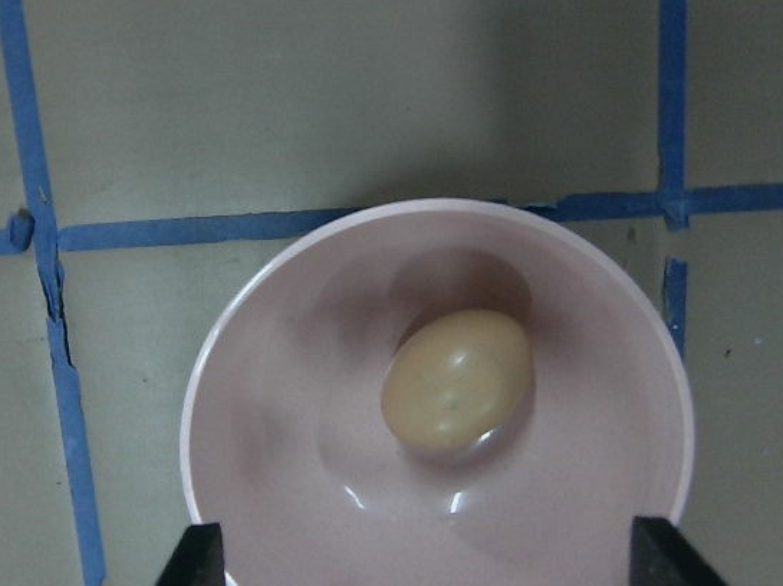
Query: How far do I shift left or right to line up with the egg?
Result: 1.6cm to the right
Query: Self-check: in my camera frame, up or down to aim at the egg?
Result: Up
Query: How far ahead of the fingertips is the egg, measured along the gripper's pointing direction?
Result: 6.0cm
